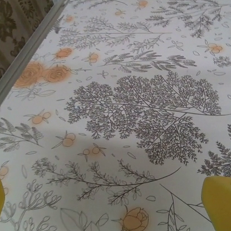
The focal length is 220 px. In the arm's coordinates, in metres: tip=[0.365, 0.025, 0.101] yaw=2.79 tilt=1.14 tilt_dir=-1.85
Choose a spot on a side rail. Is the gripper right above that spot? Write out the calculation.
Side rail: at (10, 85)
Going straight down, the gripper lands at: (128, 225)
Offset right in the picture ~ -0.145 m
Offset up in the picture ~ 0.169 m
Picture right, in the arm's axes = (cos(yaw), sin(yaw)) = (cos(2.79), sin(2.79)) = (-0.939, 0.344)
Picture up, in the arm's axes = (-sin(yaw), cos(yaw)) = (-0.344, -0.939)
Move = offset right * picture right + offset up * picture up = -0.145 * (-0.939, 0.344) + 0.169 * (-0.344, -0.939) = (0.078, -0.209) m
Target = tip + move = (0.365, 0.025) + (0.078, -0.209) = (0.443, -0.184) m
Length of the move = sqrt(0.078**2 + (-0.209)**2) = 0.223 m
Lined up (within 0.02 m)? 0.223 >= 0.02, so no
